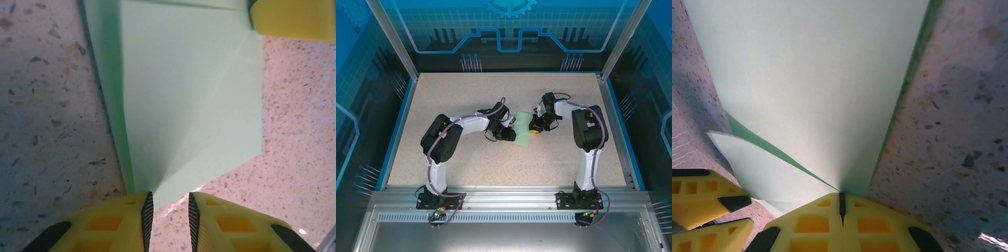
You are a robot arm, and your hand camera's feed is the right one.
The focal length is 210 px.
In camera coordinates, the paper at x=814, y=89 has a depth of 8 centimetres.
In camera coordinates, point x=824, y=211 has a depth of 7 centimetres.
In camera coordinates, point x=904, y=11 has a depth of 5 centimetres.
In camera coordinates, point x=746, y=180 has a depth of 16 centimetres.
